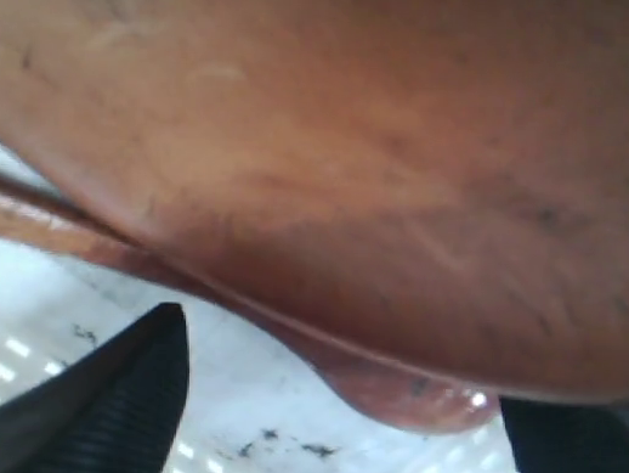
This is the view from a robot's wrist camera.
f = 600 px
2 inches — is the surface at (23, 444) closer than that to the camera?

No

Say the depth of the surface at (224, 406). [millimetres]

156 millimetres

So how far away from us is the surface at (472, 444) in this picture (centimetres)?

16.5 centimetres

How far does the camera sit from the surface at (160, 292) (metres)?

0.139 metres

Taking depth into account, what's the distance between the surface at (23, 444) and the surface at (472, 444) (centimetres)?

12.6 centimetres

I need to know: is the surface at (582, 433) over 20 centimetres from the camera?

No

